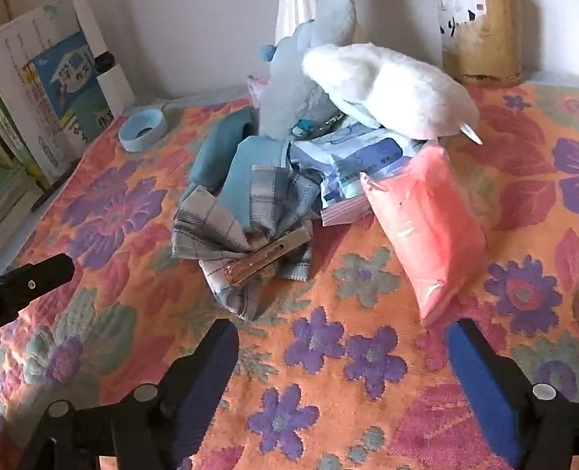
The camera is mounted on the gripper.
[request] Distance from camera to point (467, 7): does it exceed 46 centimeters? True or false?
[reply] false
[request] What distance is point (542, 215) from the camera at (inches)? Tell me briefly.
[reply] Along the camera's viewing axis, point (542, 215) is 6.1 inches out.
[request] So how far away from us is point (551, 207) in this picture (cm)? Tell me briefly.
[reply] The distance between the lens and point (551, 207) is 15.7 centimeters.
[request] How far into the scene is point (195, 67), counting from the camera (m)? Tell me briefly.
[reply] Seen from the camera, point (195, 67) lies at a depth of 0.475 meters.
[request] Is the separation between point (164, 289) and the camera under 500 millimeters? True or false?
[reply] true
